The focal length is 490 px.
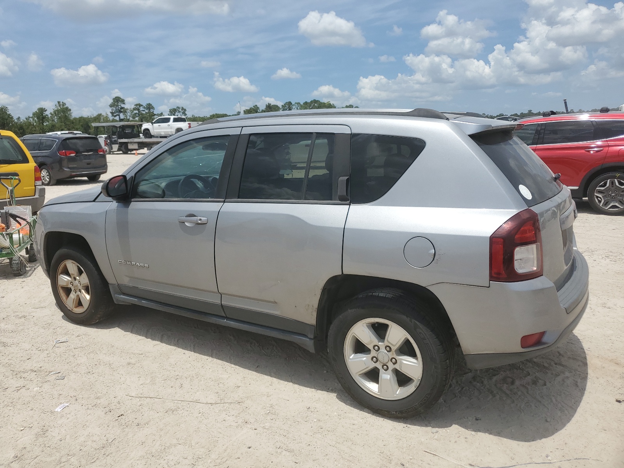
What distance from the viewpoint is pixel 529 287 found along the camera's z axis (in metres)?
2.63

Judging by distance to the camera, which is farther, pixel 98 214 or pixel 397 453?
pixel 98 214

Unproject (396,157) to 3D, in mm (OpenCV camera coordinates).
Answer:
(510, -463, 2982)

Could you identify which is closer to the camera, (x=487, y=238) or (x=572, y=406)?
(x=487, y=238)

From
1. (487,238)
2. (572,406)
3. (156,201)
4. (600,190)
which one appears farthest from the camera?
(600,190)

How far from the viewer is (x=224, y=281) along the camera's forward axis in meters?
3.60

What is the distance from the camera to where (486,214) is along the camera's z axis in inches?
104

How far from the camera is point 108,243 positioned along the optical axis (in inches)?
167

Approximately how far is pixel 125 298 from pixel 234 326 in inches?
47.7

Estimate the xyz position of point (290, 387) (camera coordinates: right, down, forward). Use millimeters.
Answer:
(-153, 1106, 3562)

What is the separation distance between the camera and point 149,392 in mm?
3500

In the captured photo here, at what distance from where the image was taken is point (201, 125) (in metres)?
4.02

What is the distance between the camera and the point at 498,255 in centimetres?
258

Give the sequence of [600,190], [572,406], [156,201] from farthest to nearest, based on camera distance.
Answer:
1. [600,190]
2. [156,201]
3. [572,406]

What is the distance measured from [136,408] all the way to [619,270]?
5483 mm

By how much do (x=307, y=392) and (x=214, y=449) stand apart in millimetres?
823

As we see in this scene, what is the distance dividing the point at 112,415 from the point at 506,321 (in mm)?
2522

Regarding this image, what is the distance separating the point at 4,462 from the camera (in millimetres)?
2803

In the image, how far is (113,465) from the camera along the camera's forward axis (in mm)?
2752

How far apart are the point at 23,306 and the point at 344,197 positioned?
416 centimetres

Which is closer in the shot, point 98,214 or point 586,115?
point 98,214

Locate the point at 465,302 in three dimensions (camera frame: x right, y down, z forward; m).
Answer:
(0.84, 0.37, 2.71)

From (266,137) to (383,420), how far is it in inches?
81.6
